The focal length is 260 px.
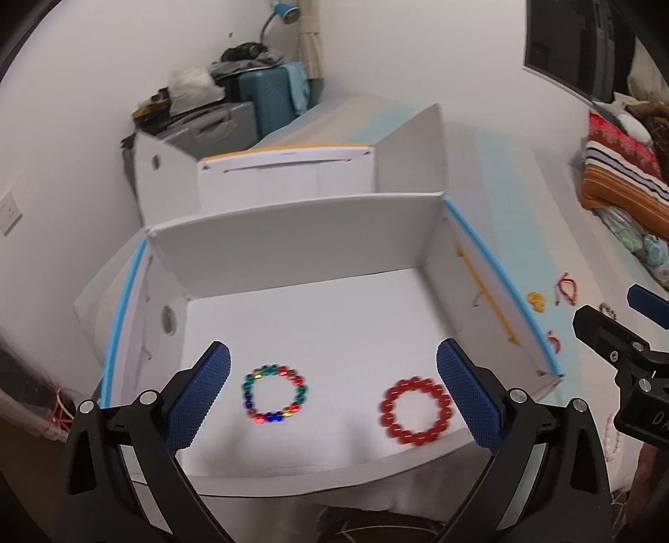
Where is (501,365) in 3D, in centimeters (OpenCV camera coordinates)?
(16.1, 8.6, 19.5)

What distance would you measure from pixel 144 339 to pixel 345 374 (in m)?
0.200

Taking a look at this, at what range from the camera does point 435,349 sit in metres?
0.264

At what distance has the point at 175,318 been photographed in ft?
0.846

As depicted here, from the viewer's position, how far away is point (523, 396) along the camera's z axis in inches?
2.38

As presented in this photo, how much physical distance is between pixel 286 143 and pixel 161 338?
2.199 feet

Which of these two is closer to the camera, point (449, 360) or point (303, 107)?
point (449, 360)

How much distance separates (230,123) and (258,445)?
85.1 centimetres

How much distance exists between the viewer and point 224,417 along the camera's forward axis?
0.693 feet

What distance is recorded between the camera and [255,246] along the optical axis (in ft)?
0.873

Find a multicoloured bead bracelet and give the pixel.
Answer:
(275, 394)

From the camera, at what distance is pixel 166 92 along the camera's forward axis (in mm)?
518

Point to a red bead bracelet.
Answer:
[415, 412]

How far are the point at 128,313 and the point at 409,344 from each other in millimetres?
281

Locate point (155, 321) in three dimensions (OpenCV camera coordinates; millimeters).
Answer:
(-178, 47, 211)

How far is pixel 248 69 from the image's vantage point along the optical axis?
2.311 feet

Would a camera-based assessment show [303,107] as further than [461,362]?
Yes

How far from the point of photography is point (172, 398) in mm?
65

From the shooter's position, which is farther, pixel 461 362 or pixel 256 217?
pixel 256 217

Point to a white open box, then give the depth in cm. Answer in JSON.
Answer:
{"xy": [293, 234], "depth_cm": 26.6}
